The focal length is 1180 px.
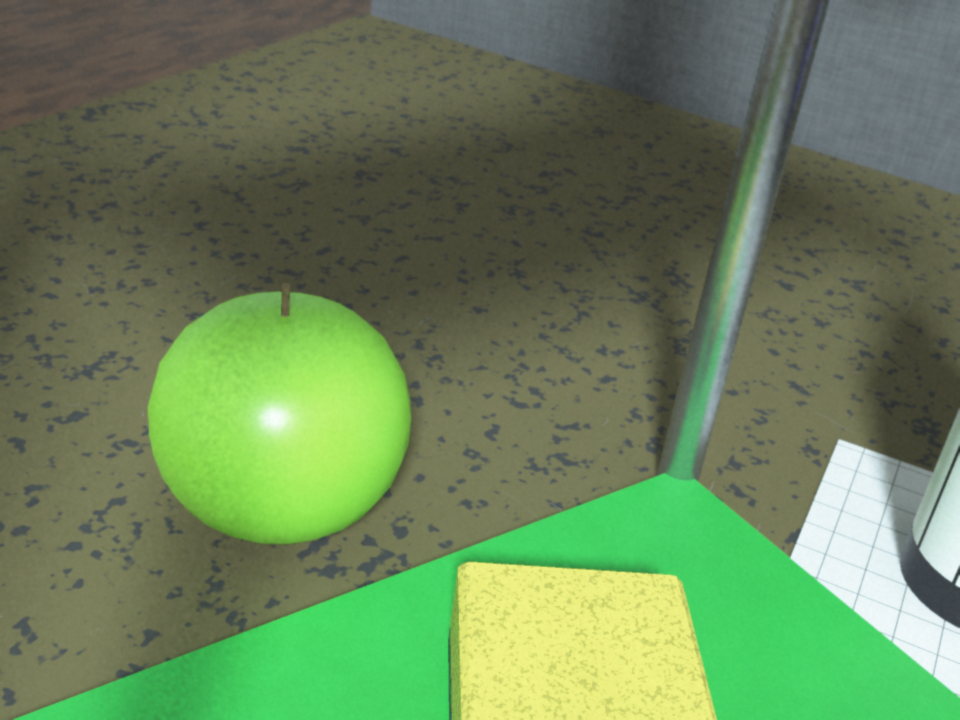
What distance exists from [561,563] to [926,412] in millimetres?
205

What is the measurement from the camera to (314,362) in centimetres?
34.6

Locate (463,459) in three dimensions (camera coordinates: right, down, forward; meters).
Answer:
(-0.006, 0.037, 0.433)

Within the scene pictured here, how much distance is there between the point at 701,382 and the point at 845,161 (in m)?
0.388

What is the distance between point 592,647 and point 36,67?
8.562 ft

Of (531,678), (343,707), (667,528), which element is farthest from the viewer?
(667,528)

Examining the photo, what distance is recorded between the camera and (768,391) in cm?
49.7

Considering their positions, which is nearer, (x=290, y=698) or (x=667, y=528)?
(x=290, y=698)

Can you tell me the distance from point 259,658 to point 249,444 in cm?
6.0

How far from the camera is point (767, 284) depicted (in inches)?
22.85

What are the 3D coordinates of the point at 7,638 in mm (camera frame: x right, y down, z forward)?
(-135, 80, 338)

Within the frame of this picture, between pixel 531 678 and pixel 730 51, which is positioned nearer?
pixel 531 678

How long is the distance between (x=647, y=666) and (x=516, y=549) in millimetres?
86

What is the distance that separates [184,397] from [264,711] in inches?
3.64

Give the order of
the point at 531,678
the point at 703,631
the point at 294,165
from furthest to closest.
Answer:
1. the point at 294,165
2. the point at 703,631
3. the point at 531,678

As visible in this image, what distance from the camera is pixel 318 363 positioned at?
1.136 ft

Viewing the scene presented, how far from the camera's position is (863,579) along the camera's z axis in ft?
1.314

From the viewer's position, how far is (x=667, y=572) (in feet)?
1.254

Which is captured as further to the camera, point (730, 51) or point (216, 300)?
point (730, 51)

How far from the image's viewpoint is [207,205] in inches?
22.92

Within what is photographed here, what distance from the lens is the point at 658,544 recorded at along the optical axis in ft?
1.291

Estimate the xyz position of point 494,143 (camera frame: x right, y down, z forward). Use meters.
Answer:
(0.009, -0.127, 0.693)

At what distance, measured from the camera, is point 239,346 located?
34.6 centimetres
